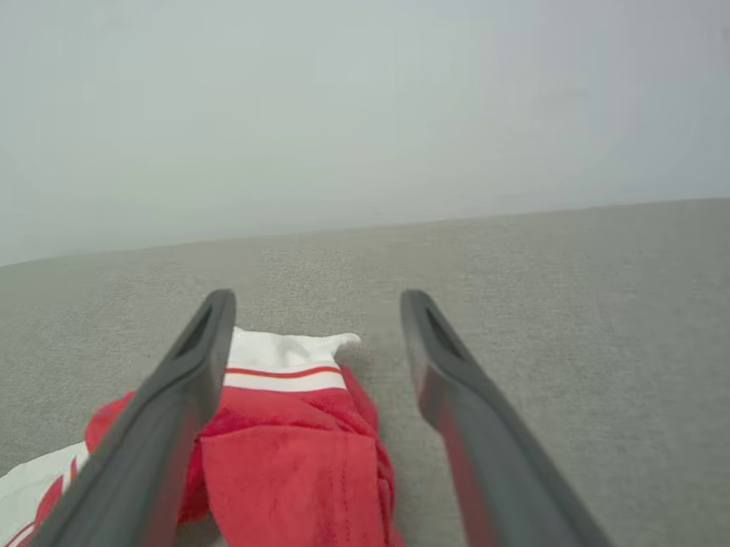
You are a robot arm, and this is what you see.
the point at (362,167) distance from viewpoint = 0.580 meters
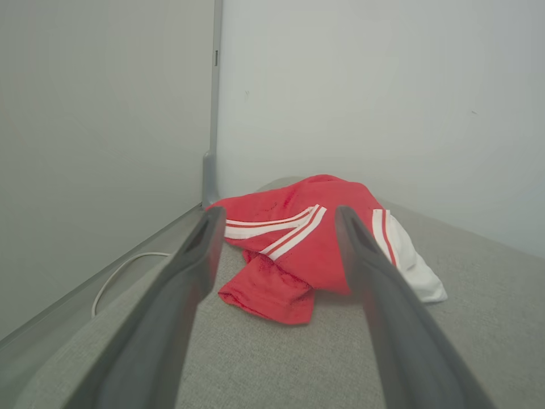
the point at (309,235) distance from viewpoint = 0.301 meters
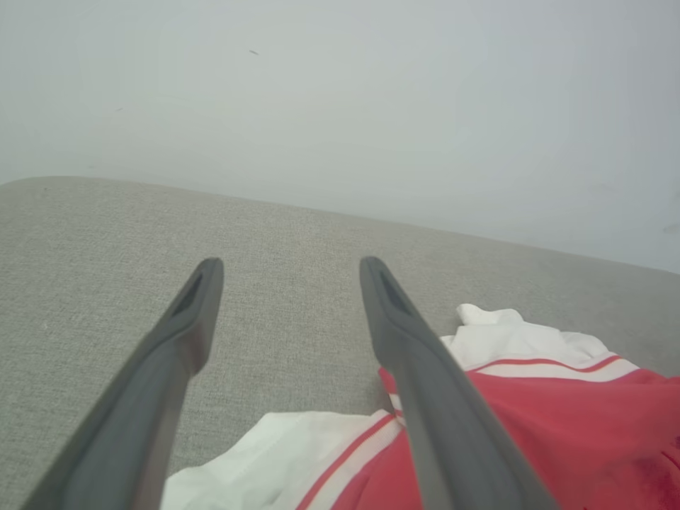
the point at (347,305) distance from viewpoint = 0.303 meters
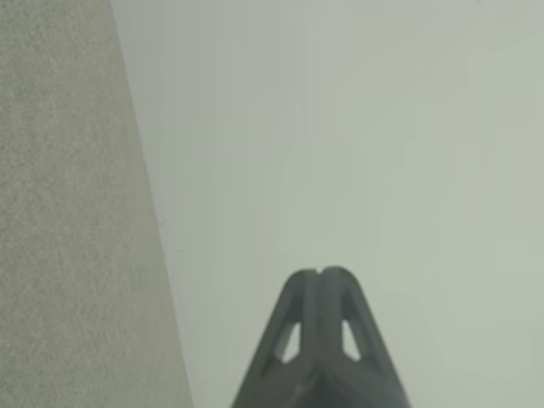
the point at (90,343) distance from viewpoint = 0.304 meters
